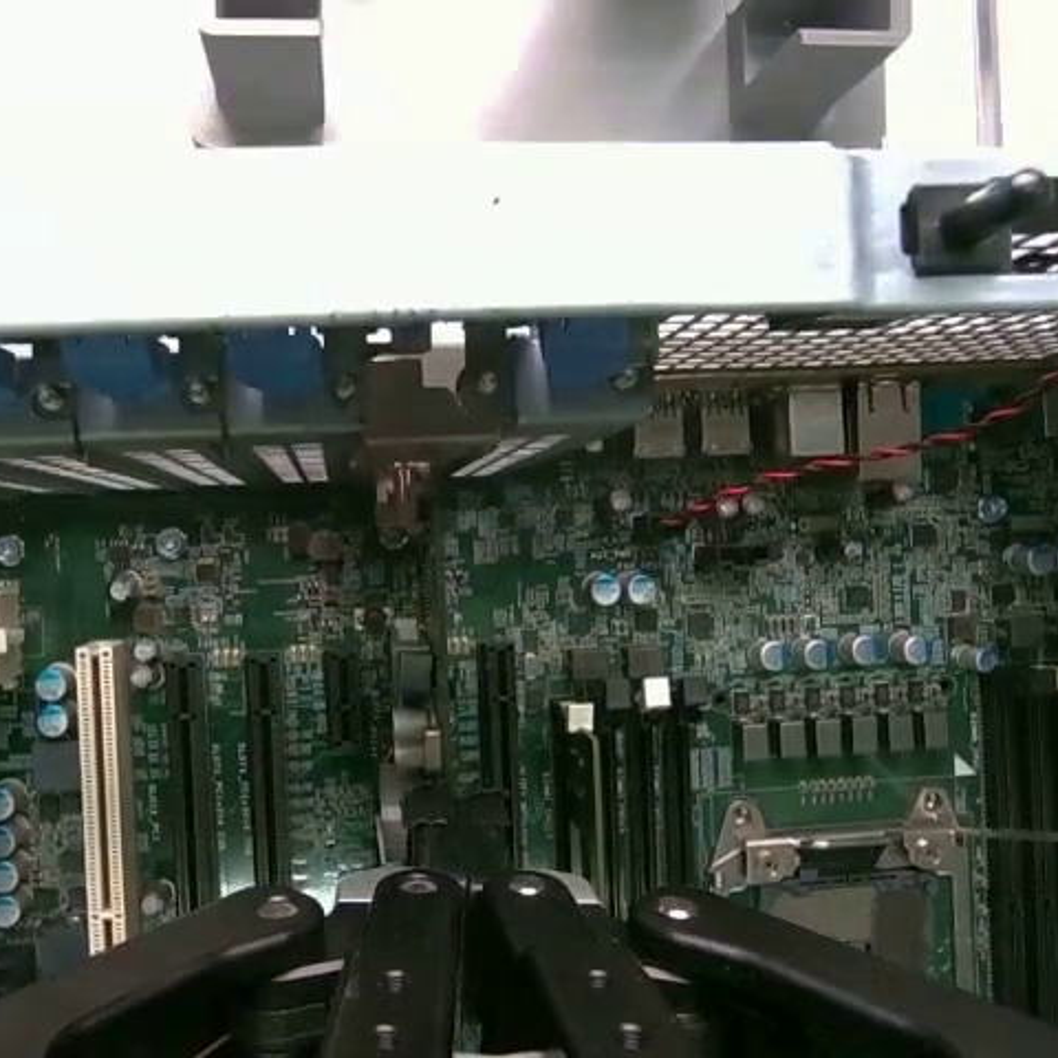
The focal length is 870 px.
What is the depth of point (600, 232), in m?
0.084
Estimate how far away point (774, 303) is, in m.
0.086
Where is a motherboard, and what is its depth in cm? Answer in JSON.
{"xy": [571, 677], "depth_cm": 23.1}
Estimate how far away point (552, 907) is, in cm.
10.1
